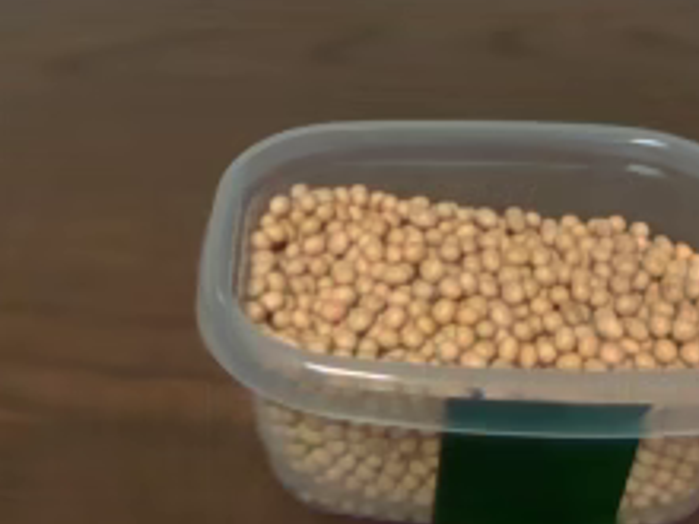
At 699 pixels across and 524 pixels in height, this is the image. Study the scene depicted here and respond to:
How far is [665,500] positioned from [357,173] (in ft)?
0.417

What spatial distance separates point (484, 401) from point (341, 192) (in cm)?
10.6

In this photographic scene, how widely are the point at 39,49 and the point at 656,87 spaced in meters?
0.315

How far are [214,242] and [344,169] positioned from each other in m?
0.061

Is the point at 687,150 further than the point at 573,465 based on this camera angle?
Yes

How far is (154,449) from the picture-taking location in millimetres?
322

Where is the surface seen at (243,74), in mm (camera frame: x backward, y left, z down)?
(-513, 54, -95)

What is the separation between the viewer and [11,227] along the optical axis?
408 mm

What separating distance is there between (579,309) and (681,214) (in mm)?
53

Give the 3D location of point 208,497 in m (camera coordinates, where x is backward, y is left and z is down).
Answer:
(-0.309, 0.042, 0.068)

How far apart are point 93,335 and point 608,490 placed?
178 mm

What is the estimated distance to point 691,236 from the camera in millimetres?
328

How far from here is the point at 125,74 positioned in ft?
1.674

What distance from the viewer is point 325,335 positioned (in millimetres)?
284

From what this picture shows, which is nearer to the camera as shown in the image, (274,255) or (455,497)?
(455,497)

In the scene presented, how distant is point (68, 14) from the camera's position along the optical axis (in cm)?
56.9

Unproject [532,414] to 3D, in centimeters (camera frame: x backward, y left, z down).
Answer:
(-24.6, -4.0, 3.4)

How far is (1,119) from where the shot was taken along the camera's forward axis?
47.4cm

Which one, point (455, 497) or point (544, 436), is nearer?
point (544, 436)

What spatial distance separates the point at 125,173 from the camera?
44.2 cm

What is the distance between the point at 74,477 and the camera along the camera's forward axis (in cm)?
31.2

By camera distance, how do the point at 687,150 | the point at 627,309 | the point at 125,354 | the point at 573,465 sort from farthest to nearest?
the point at 125,354 > the point at 687,150 > the point at 627,309 > the point at 573,465

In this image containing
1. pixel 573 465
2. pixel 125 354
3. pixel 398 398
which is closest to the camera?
pixel 398 398
